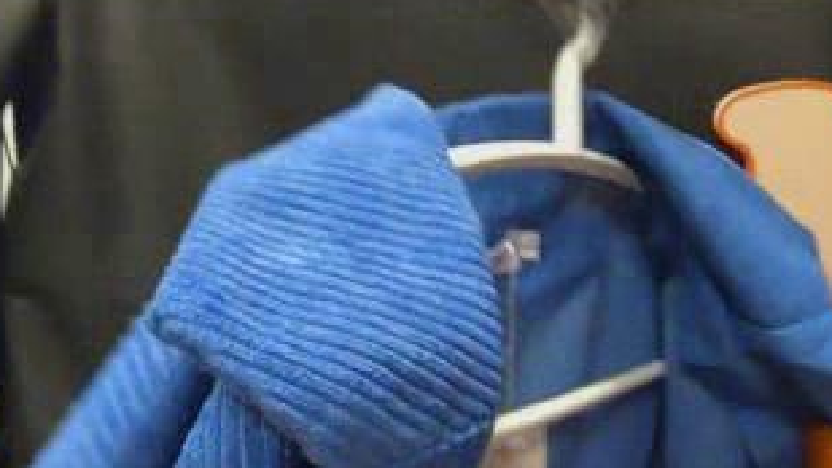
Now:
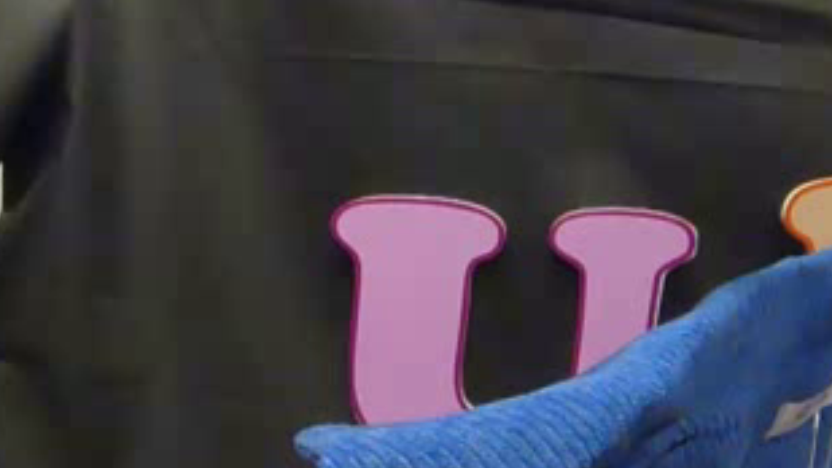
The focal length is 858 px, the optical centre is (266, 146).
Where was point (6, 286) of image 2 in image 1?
[21, 229]
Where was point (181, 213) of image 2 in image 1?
[165, 155]
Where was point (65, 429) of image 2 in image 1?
[83, 355]
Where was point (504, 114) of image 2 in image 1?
[447, 44]
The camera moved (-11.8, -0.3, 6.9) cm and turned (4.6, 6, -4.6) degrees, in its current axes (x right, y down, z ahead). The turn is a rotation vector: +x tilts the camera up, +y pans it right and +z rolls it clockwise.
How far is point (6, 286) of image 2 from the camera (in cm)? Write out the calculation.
Same point in image 1: (21, 229)
Lens distortion: too large to triangulate
Depth by eye ≈ 80.3 cm
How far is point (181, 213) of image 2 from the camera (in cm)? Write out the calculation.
Same point in image 1: (165, 155)
Lens distortion: too large to triangulate
Depth by eye ≈ 77.2 cm
